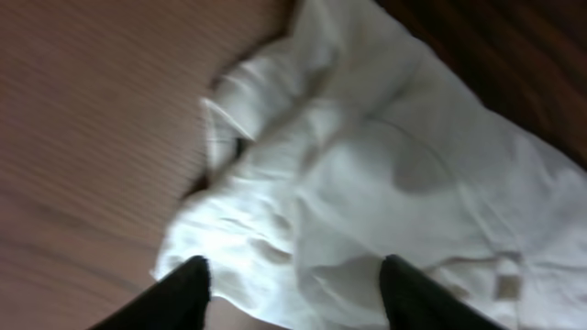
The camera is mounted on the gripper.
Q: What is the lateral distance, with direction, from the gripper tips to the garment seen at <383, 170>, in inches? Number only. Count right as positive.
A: +1.5
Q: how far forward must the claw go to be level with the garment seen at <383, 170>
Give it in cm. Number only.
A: 4.3
